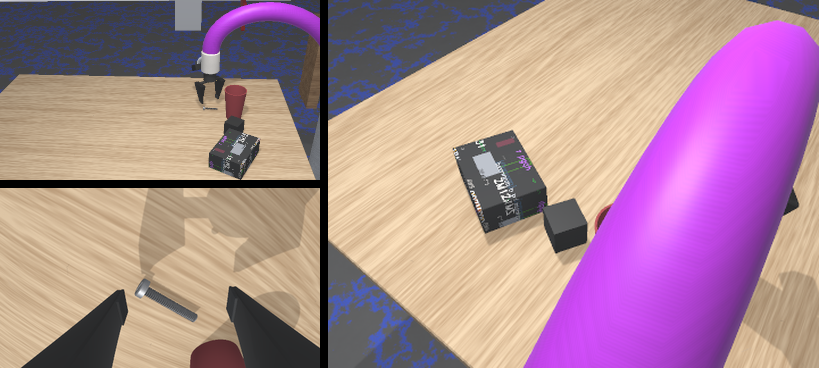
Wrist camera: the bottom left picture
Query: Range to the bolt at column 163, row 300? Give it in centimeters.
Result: 14.5 cm
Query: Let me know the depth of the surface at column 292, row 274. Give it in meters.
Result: 0.137 m
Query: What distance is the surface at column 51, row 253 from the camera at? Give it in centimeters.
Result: 14.4 cm
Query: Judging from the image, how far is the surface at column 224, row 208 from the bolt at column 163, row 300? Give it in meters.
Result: 0.081 m
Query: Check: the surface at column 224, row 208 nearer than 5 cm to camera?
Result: no
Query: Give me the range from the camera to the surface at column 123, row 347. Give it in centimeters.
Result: 19.0 cm
